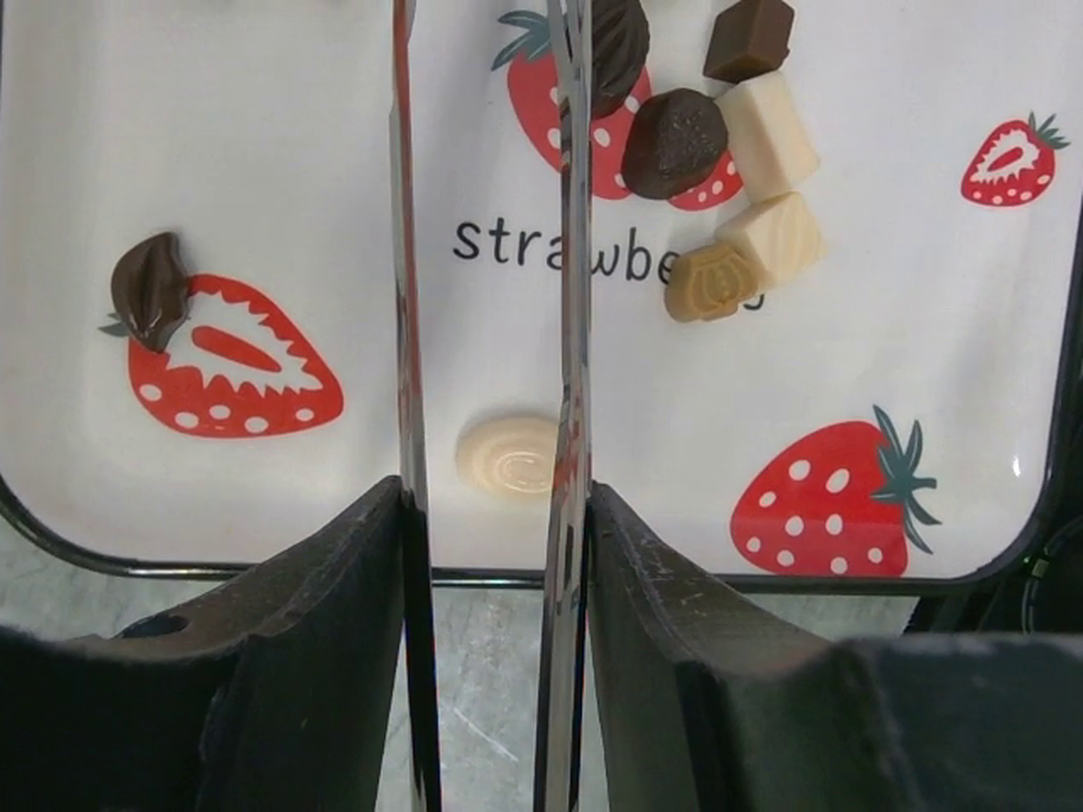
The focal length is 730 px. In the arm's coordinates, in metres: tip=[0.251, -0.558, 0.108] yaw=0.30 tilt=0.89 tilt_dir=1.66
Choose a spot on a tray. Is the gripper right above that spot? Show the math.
Tray: pixel (70, 153)
Where the gripper would land: (444, 458)
Offset right in the picture ≈ -0.103 m
Offset up in the picture ≈ 0.084 m
Picture right, in the arm's axes = (cos(yaw), sin(yaw)) = (cos(0.30), sin(0.30)) = (0.955, 0.296)
Picture up, in the arm's axes = (-sin(yaw), cos(yaw)) = (-0.296, 0.955)
Move = offset right * picture right + offset up * picture up = -0.103 * (0.955, 0.296) + 0.084 * (-0.296, 0.955) = (-0.123, 0.050) m
Target = tip + move = (0.251, -0.558) + (-0.123, 0.050) = (0.128, -0.508) m
Length of the move = sqrt((-0.123)^2 + 0.050^2) = 0.133 m
Lined up (within 0.02 m)? 0.133 >= 0.02, so no
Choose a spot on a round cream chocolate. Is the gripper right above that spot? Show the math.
Round cream chocolate: pixel (505, 454)
Where the gripper would land: (444, 458)
Offset right in the picture ≈ 0.018 m
Offset up in the picture ≈ 0.002 m
Picture right, in the arm's axes = (cos(yaw), sin(yaw)) = (cos(0.30), sin(0.30)) = (0.955, 0.296)
Picture up, in the arm's axes = (-sin(yaw), cos(yaw)) = (-0.296, 0.955)
Move = offset right * picture right + offset up * picture up = 0.018 * (0.955, 0.296) + 0.002 * (-0.296, 0.955) = (0.017, 0.007) m
Target = tip + move = (0.251, -0.558) + (0.017, 0.007) = (0.268, -0.551) m
Length of the move = sqrt(0.017^2 + 0.007^2) = 0.018 m
Lined up (within 0.02 m)? 0.018 < 0.02, so yes
